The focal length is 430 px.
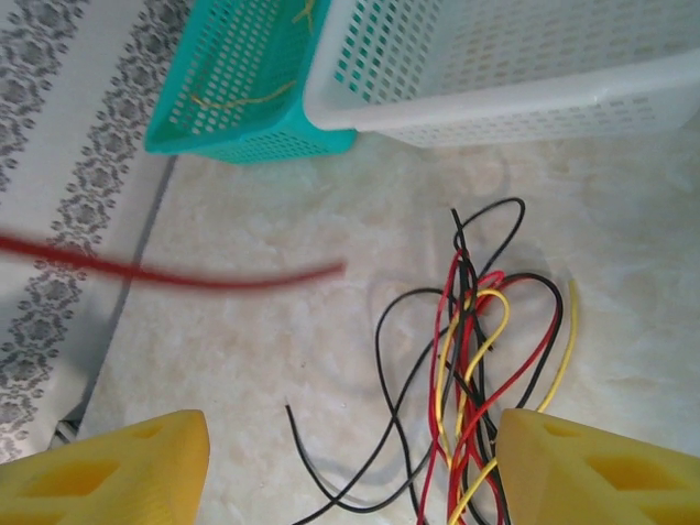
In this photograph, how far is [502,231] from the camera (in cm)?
30.6

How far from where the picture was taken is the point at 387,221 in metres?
0.373

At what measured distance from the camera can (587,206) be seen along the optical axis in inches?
10.85

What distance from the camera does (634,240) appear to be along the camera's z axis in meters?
0.253

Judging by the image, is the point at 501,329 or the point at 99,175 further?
the point at 99,175

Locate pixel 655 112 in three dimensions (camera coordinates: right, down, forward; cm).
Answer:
(16.1, -7.9, 22.7)

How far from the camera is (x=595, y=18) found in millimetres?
303

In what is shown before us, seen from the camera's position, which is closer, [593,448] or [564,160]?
[593,448]

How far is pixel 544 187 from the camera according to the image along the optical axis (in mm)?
297

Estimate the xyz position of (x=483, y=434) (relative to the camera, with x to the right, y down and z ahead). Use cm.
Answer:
(8.3, 10.7, 26.7)

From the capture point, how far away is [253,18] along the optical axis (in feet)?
1.842

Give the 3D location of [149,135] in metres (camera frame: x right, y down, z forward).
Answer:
(-0.226, -0.143, 0.487)

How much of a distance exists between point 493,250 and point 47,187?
62.0cm

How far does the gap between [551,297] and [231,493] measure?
1.049 ft

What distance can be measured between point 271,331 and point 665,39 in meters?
0.374

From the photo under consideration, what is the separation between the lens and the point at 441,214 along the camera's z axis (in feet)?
1.121

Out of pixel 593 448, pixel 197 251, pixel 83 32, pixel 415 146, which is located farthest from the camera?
pixel 83 32

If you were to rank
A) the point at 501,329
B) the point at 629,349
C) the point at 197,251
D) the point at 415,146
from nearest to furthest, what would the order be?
the point at 629,349 → the point at 501,329 → the point at 415,146 → the point at 197,251

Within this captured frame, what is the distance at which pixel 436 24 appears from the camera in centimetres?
38.5

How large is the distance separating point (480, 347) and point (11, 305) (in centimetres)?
63.3

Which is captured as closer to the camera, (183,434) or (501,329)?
(183,434)

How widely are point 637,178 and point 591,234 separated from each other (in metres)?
0.043

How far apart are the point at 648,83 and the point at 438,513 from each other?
26.0 centimetres
